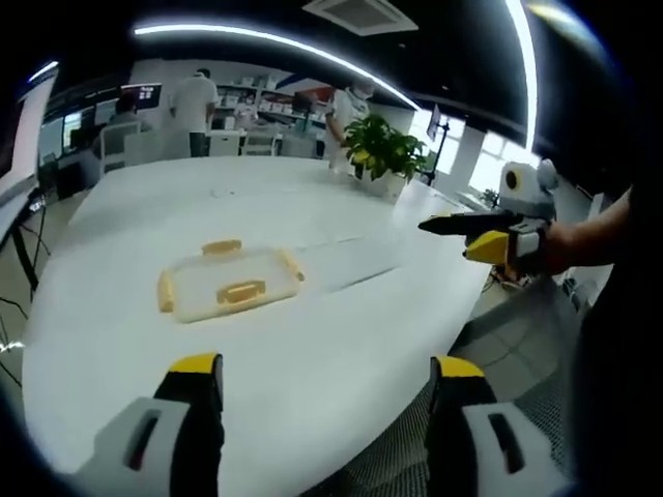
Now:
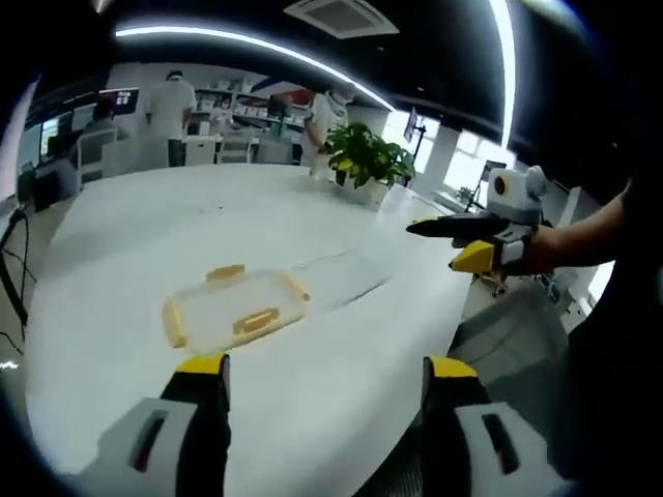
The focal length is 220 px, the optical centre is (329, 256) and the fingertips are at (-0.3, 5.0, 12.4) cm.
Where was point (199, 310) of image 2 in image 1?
[192, 280]
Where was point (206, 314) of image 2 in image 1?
[198, 284]
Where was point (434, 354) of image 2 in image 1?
[440, 350]
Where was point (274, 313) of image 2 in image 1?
[260, 286]
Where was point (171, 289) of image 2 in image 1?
[168, 260]
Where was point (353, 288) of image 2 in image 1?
[356, 273]
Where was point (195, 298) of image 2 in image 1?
[189, 269]
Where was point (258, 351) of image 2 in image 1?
[241, 322]
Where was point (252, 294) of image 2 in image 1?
[246, 270]
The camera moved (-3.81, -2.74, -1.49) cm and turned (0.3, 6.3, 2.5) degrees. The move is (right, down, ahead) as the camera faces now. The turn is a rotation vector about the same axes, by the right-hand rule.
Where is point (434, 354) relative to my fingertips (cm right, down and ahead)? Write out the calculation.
Same point in image 1: (440, 350)
Lens distortion: too large to triangulate
Depth ≈ 28.7 cm
Right of the camera ≈ 16.3 cm
Down from the camera ≈ 15.3 cm
From the fingertips = (right, down, depth) − fingertips = (16.3, 15.3, 28.7) − (-0.3, 5.0, 12.4) = (16.6, 10.3, 16.3) cm
If I closed now, would that point be between the fingertips? no
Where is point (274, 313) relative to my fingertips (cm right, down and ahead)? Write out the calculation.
Same point in image 1: (260, 286)
Lens distortion: small
With the camera's turn undone = (260, 286) rotated by (-0.3, -6.3, -2.5) degrees = (234, 292)
Parallax in x = 234 − 274 = -40 px
Pixels from centre = 234 − 329 = -95 px
Depth = (focal length × move right − pixels from centre × move ahead) ÷ parallax = (220 × (-3.81) − (-95) × (-1.49)) ÷ (-40) = (-838.2 − 141.55) ÷ (-40) = -979.75 ÷ (-40) = 24.5 cm
Right of the camera ≈ -6.4 cm
Down from the camera ≈ 6.7 cm
From the fingertips = (right, down, depth) − fingertips = (-6.4, 6.7, 24.5) − (-0.3, 5.0, 12.4) = (-6.1, 1.7, 12.1) cm
If I closed now, would that point be between the fingertips? no
